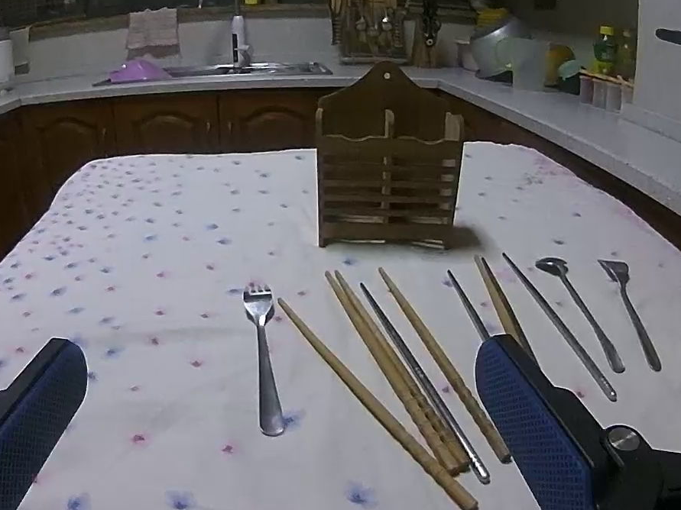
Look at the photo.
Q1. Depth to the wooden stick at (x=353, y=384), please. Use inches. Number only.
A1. 11.6

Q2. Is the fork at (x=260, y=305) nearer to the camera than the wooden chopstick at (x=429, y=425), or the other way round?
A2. wooden chopstick

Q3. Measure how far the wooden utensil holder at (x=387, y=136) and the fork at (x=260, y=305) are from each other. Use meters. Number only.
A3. 0.199

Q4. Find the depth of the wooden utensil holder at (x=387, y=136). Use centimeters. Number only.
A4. 44.1

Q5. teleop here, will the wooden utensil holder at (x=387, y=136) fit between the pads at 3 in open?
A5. No

